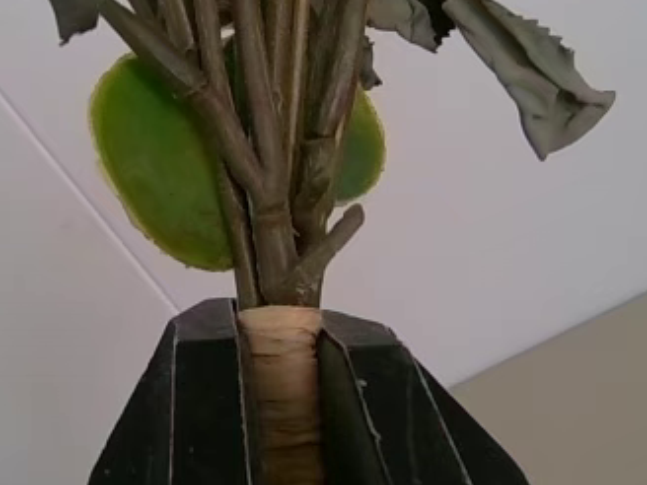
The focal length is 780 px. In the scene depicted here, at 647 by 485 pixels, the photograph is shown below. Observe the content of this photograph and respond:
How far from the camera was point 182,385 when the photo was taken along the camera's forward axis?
2.93 inches

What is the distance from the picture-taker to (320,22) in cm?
10.7

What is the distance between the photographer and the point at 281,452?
8.5 centimetres

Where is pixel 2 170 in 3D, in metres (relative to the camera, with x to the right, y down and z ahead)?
(-0.250, -0.057, 0.586)

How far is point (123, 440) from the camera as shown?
0.069 m

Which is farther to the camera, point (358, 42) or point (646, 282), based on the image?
point (646, 282)

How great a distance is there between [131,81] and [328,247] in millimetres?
35

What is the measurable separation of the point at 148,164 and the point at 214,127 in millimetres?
11

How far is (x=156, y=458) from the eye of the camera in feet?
0.215

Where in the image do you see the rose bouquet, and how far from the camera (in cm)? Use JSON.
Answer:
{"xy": [279, 186], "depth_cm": 10.1}

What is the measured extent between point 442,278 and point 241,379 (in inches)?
20.02

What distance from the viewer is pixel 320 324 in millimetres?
92

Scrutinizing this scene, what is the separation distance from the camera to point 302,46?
104 mm

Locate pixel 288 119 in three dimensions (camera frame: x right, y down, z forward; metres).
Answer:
(-0.005, -0.016, 0.104)

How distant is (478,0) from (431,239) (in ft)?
1.487

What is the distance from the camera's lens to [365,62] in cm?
11.3

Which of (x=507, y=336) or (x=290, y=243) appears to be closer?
(x=290, y=243)

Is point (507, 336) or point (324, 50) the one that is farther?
point (507, 336)
